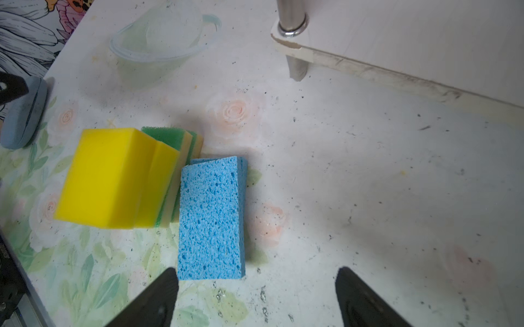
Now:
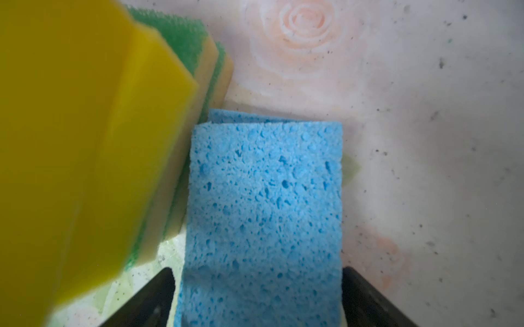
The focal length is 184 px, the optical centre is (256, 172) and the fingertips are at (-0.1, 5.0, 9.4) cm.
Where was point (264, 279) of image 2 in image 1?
[209, 226]
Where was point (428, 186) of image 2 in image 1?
[294, 178]
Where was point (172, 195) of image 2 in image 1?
[174, 198]
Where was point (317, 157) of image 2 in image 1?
[228, 171]
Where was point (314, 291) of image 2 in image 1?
[228, 227]
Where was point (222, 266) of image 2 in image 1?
[193, 223]
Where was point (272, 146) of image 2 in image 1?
[211, 170]
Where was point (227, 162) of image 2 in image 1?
[194, 179]
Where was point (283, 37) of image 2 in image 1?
[224, 120]
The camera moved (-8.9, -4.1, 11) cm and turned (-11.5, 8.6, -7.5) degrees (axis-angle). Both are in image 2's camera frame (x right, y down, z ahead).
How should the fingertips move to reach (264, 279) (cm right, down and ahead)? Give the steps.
Match in image 1: (209, 226)
Lens distortion: small
Without the rotation = (209, 226) rotated by (11.5, -8.6, 7.5) degrees = (176, 181)
Parallax in y = 181 - 279 = -98 px
Pixels from centre = 181 - 172 = 9 px
Depth = (focal length × move down - pixels from centre × move ahead) / parallax = (184 × (-4.1) - 9 × 11) / (-98) = (-754.4 - 99) / (-98) = -853.4 / (-98) = 8.7 cm
Right of the camera ≈ 0.4 cm
Down from the camera ≈ 4.7 cm
From the fingertips = (right, down, depth) - fingertips = (0.4, 4.7, 8.7) - (-0.1, 5.0, 9.4) = (0.5, -0.3, -0.7) cm
Would closing now pinch that exact spot? yes
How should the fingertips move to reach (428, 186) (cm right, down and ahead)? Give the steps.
Match in image 1: (294, 178)
Lens distortion: small
Without the rotation = (294, 178) rotated by (11.5, -8.6, 7.5) degrees = (267, 144)
Parallax in x = 267 - 428 = -161 px
Pixels from centre = 267 - 256 = 11 px
Depth = (focal length × move right - pixels from centre × move ahead) / parallax = (184 × (-8.9) - 11 × 11) / (-161) = (-1637.6 - 121) / (-161) = -1758.6 / (-161) = 10.9 cm
Right of the camera = (x - centre x) × depth / focal length = (428 - 256) × 10.9 / 184 = 10.2 cm
Down from the camera = (y - centre y) × depth / focal length = (186 - 172) × 10.9 / 184 = 0.8 cm
From the fingertips = (right, down, depth) - fingertips = (10.2, 0.8, 10.9) - (-0.1, 5.0, 9.4) = (10.3, -4.2, 1.5) cm
Would closing now pinch that exact spot? no
